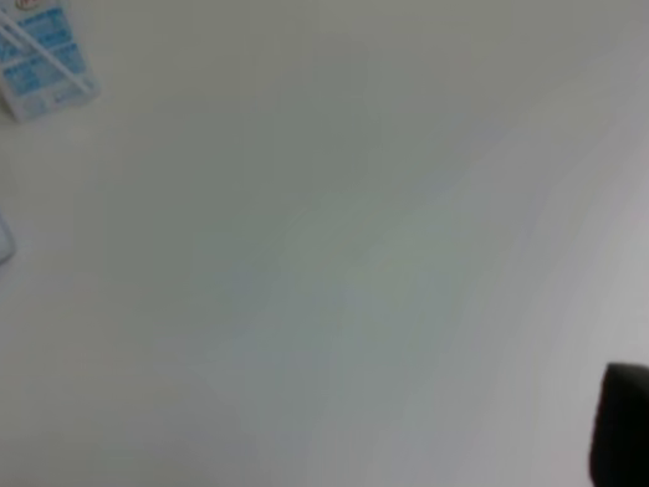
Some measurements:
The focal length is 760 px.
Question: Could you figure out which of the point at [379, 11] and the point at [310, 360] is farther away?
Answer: point at [379, 11]

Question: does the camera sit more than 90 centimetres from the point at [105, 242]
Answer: No.

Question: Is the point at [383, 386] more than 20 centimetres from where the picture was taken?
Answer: Yes.

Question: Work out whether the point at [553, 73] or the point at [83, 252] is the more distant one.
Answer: point at [553, 73]

